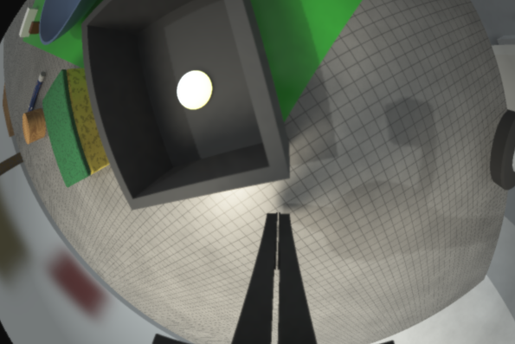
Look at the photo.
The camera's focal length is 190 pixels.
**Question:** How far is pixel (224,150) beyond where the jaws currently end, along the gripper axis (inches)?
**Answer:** 0.5 inches

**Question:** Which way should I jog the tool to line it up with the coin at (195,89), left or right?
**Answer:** Left

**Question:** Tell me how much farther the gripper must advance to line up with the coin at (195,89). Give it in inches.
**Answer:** 0.4 inches

